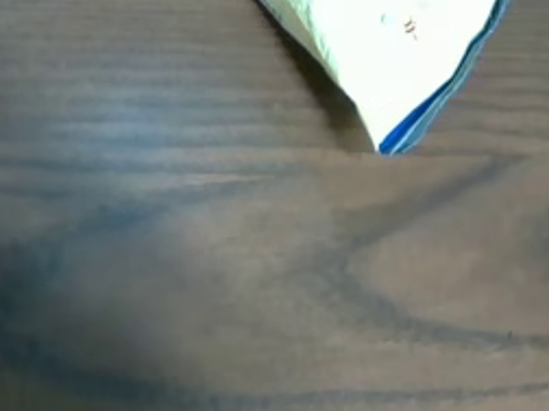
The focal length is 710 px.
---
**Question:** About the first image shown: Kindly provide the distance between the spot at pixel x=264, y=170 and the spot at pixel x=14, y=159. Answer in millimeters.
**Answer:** That's roughly 83 mm.

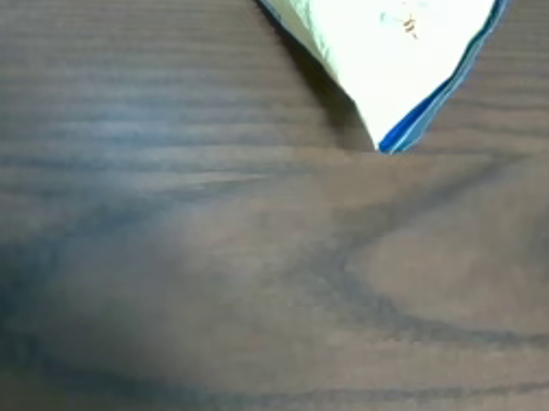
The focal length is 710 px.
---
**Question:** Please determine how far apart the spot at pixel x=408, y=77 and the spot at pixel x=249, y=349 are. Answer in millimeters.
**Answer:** The distance is about 100 mm.

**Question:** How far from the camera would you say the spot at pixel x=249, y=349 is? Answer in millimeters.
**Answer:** It's 216 mm away.

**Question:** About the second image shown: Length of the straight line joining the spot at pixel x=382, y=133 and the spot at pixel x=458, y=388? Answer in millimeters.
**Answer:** My estimate is 87 mm.

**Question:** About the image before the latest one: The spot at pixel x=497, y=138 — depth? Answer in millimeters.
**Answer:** Maybe 288 mm.

